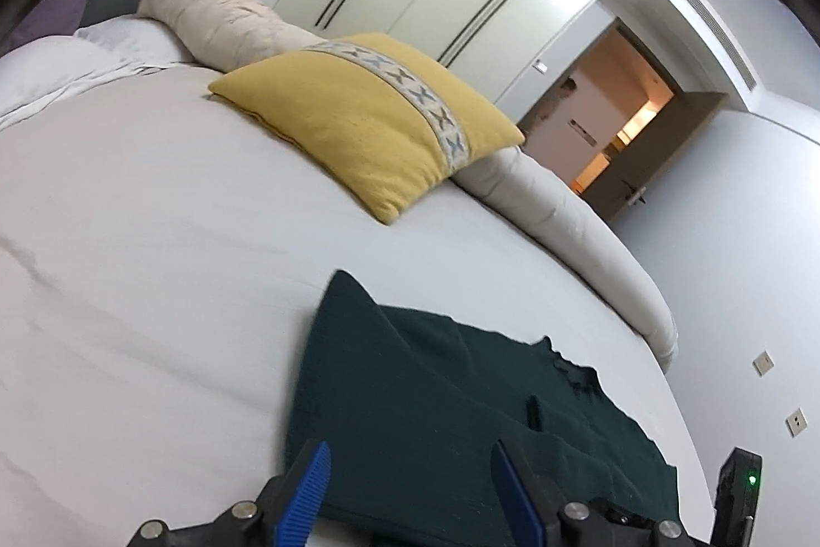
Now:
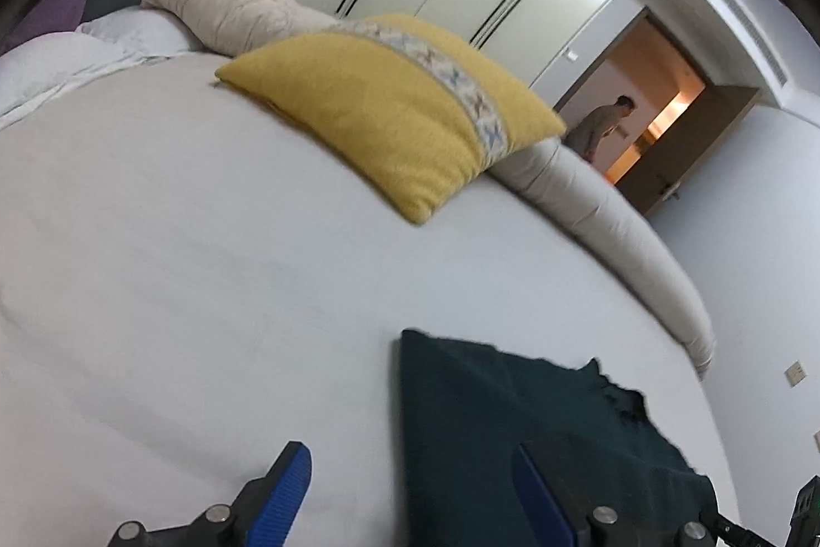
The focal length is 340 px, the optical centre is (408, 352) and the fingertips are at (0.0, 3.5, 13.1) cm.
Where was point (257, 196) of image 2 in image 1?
[253, 195]
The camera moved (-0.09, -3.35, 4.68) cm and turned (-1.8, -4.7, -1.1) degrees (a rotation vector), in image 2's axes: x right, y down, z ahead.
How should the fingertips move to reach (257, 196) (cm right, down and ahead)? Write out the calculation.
In image 1: (253, 195)
Lens distortion: too large to triangulate
Depth by eye ≈ 23.4 cm
Right of the camera ≈ -12.2 cm
Down from the camera ≈ -12.6 cm
From the fingertips = (right, down, depth) - fingertips = (-12.2, -12.6, 23.4) - (0.0, 3.5, 13.1) = (-12.2, -16.1, 10.3) cm
If I closed now, would that point be between the fingertips? no
